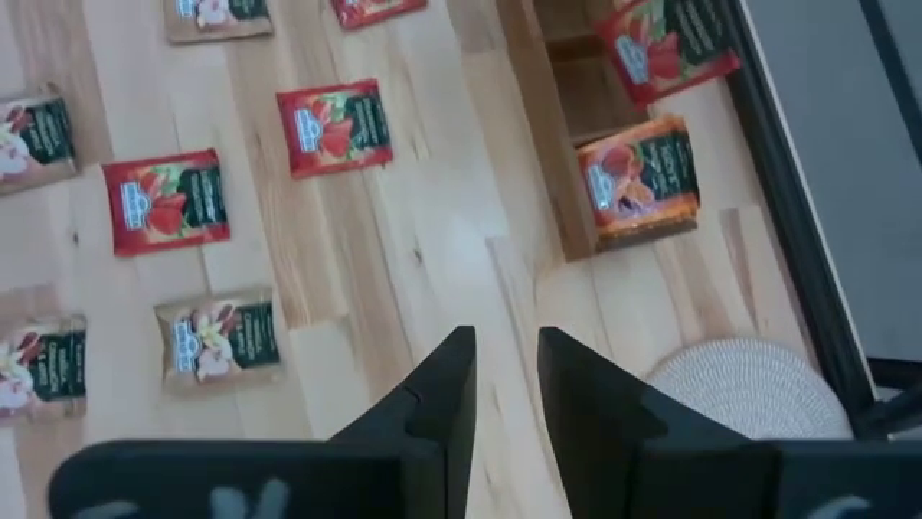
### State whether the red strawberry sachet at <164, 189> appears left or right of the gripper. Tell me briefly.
From what I can see, left.

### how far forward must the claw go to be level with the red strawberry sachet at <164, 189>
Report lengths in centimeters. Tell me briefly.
22.3 cm more.

